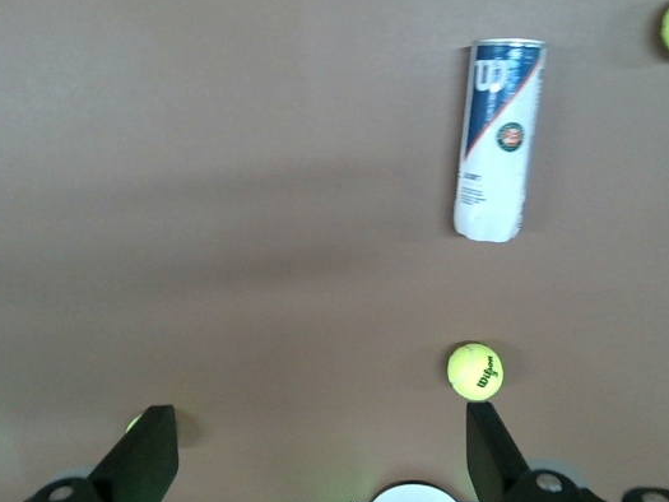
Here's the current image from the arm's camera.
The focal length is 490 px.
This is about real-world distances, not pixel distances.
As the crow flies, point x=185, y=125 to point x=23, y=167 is 23 cm.
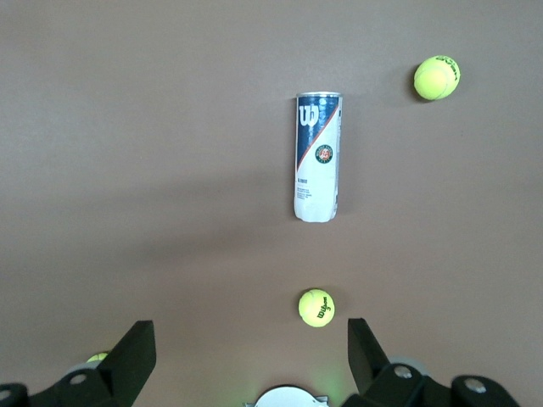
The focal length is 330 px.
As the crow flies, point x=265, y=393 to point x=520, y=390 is 56 cm.
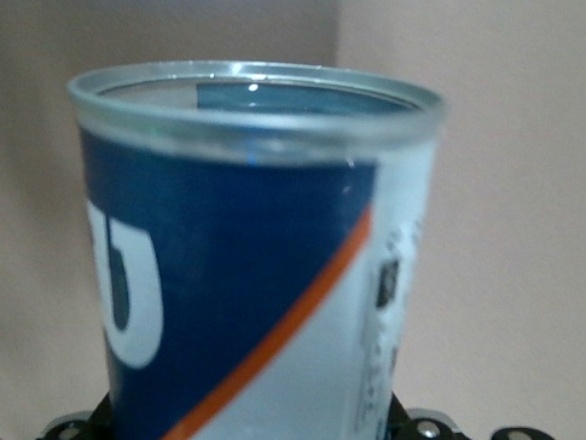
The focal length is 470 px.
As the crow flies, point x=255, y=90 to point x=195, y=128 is 8 cm.
